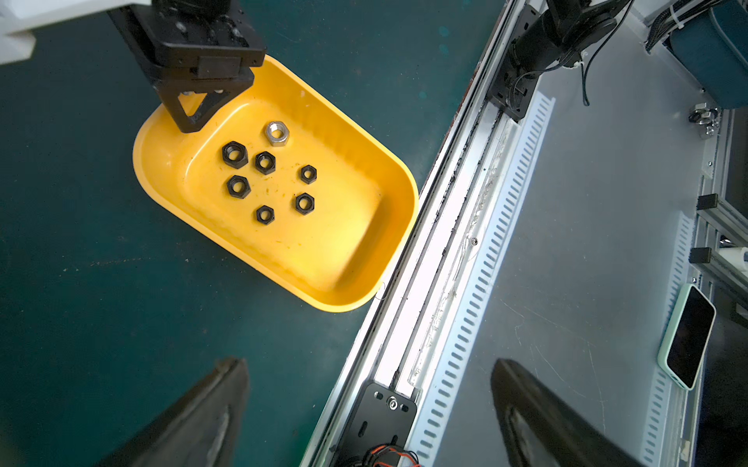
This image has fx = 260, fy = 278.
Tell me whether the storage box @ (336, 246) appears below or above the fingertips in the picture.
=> Above.
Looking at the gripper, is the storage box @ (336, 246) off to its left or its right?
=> Left.
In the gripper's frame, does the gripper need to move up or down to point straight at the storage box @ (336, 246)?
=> Down.
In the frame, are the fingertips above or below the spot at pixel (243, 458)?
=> Above.
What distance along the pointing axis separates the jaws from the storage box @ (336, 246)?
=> Approx. 8.0 inches.
